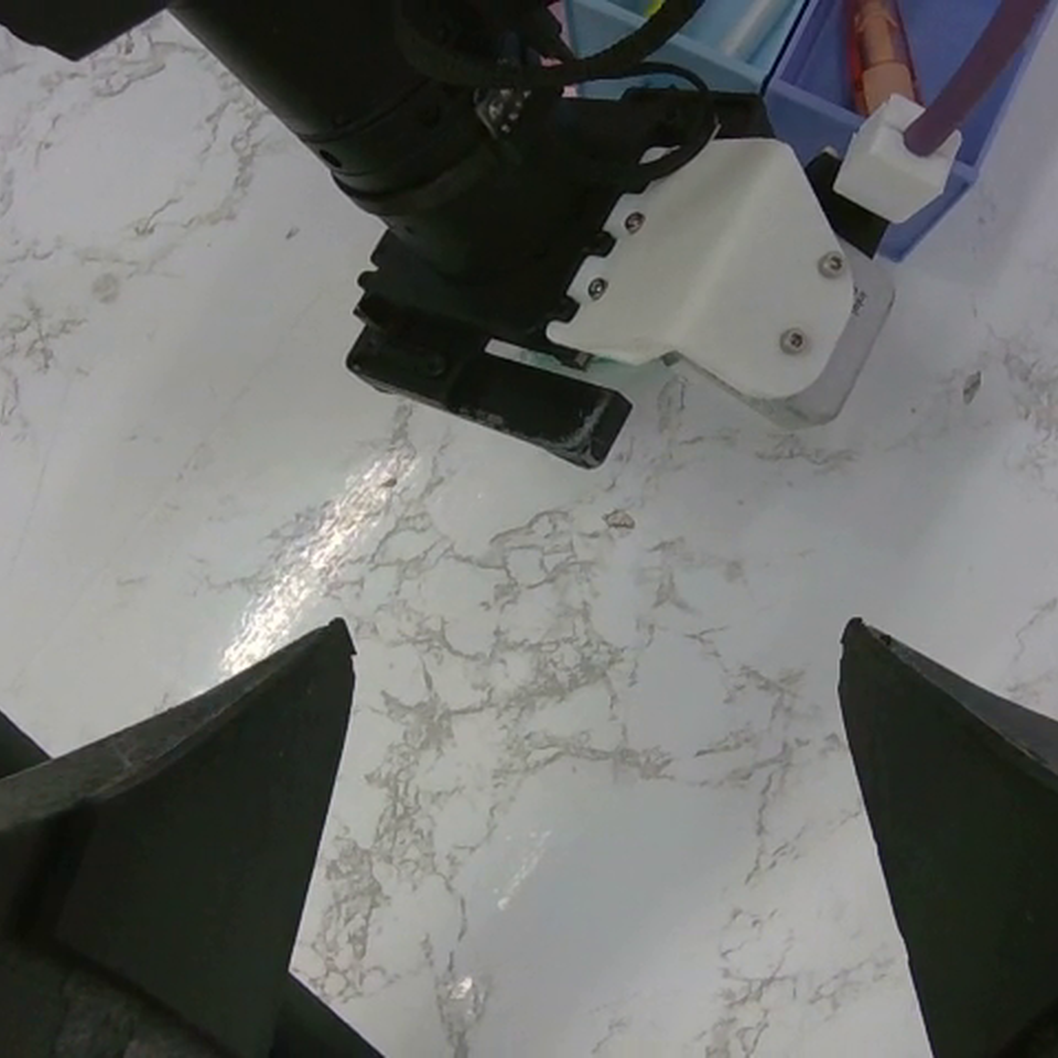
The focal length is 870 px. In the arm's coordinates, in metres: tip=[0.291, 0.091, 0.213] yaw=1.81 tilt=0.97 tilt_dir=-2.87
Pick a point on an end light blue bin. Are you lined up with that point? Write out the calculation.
End light blue bin: at (807, 122)
Going straight down, the gripper lands at: (626, 633)
Offset right in the image ≈ 0.065 m
Offset up in the image ≈ 0.170 m
Image right, in the arm's axes = (cos(yaw), sin(yaw)) = (cos(1.81), sin(1.81)) = (-0.237, 0.972)
Image up, in the arm's axes = (-sin(yaw), cos(yaw)) = (-0.972, -0.237)
Move = offset right * image right + offset up * image up = 0.065 * (-0.237, 0.972) + 0.170 * (-0.972, -0.237) = (-0.181, 0.023) m
Target = tip + move = (0.291, 0.091) + (-0.181, 0.023) = (0.110, 0.114) m
Distance to move = sqrt((-0.181)^2 + 0.023^2) = 0.182 m
Lined up (within 0.02 m)? 0.182 >= 0.02, so no
